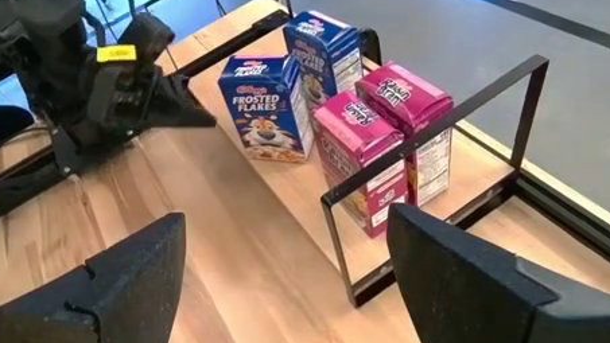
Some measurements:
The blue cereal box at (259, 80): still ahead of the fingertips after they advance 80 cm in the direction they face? no
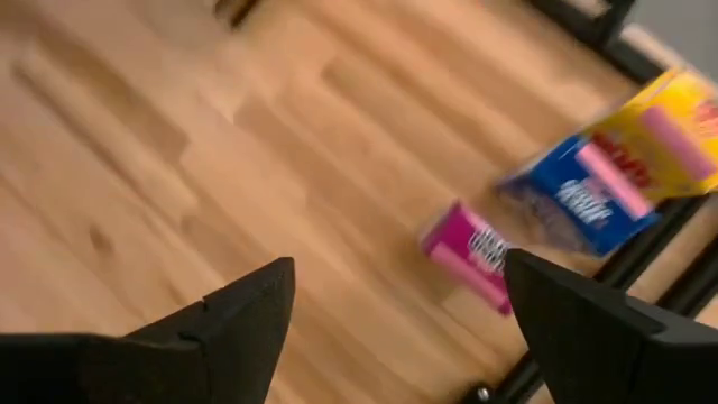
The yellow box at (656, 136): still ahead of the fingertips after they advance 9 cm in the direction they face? yes
